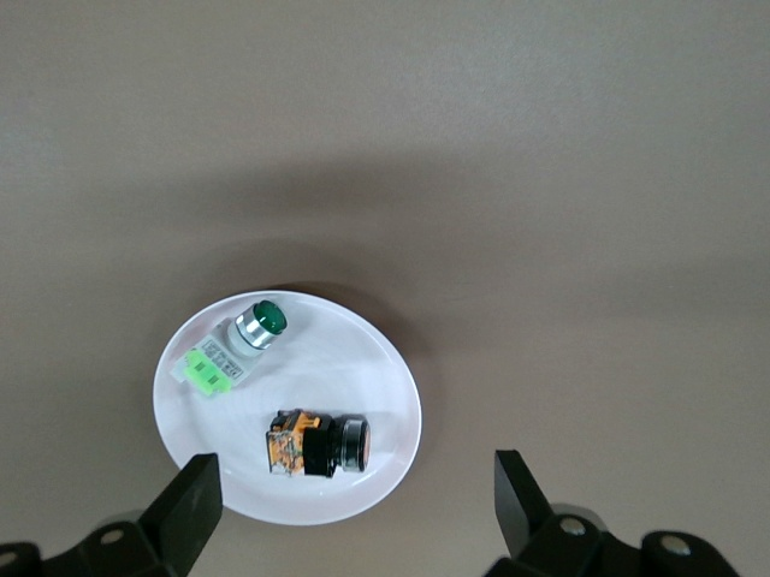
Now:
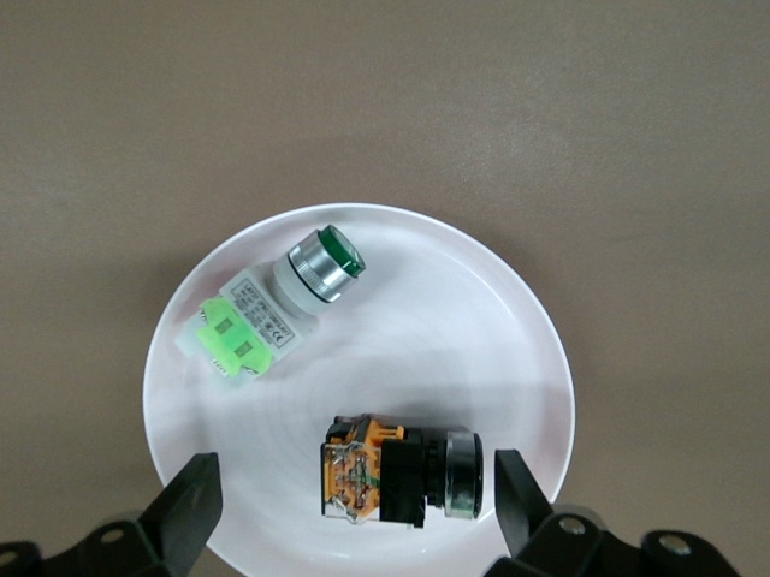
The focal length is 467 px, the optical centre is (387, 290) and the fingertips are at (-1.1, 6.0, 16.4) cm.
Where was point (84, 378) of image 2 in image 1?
[113, 390]
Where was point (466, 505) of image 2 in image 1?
[354, 465]
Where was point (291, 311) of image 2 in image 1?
[240, 357]
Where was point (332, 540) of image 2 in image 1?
[281, 485]
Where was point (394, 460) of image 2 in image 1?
[310, 441]
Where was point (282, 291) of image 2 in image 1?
[233, 345]
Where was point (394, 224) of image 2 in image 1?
[304, 298]
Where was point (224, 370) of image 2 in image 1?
[203, 391]
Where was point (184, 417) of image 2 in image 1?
[181, 413]
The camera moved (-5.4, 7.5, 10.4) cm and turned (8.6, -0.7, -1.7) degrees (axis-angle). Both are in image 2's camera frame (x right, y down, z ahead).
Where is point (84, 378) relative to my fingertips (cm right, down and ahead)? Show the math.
Match in image 1: (113, 390)
Lens distortion: small
Without the rotation = (113, 390) rotated by (-8.6, 0.7, 1.7) degrees = (105, 457)
Parallax in y = 457 − 378 = 79 px
Pixels from centre = 457 − 290 = 167 px
Depth = (focal length × move down − pixels from centre × move ahead) / parallax = (467 × 7.5 − 167 × 10.4) / 79 = (3502.5 − 1736.8) / 79 = 1765.7 / 79 = 22.4 cm
Right of the camera = (x − centre x) × depth / focal length = (84 − 387) × 22.4 / 467 = -14.5 cm
Down from the camera = (y − centre y) × depth / focal length = (378 − 290) × 22.4 / 467 = 4.2 cm
Offset = (right, down, depth) − fingertips = (-14.5, 4.2, 22.4) − (-1.1, 6.0, 16.4) = (-13.4, -1.8, 6.0) cm
Between the fingers? no
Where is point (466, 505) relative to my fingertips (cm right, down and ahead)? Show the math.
Match in image 1: (354, 465)
Lens distortion: small
Without the rotation = (354, 465) rotated by (-8.6, 0.7, 1.7) degrees = (351, 549)
Parallax in x = 351 − 466 = -115 px
Pixels from centre = 351 − 387 = -36 px
Depth = (focal length × move right − pixels from centre × move ahead) / parallax = (467 × (-5.4) − (-36) × 10.4) / (-115) = (-2521.8 − (-374.4)) / (-115) = -2147.4 / (-115) = 18.7 cm
Right of the camera = (x − centre x) × depth / focal length = (466 − 387) × 18.7 / 467 = 3.2 cm
Down from the camera = (y − centre y) × depth / focal length = (505 − 290) × 18.7 / 467 = 8.6 cm
Offset = (right, down, depth) − fingertips = (3.2, 8.6, 18.7) − (-1.1, 6.0, 16.4) = (4.3, 2.6, 2.3) cm
Between the fingers? no
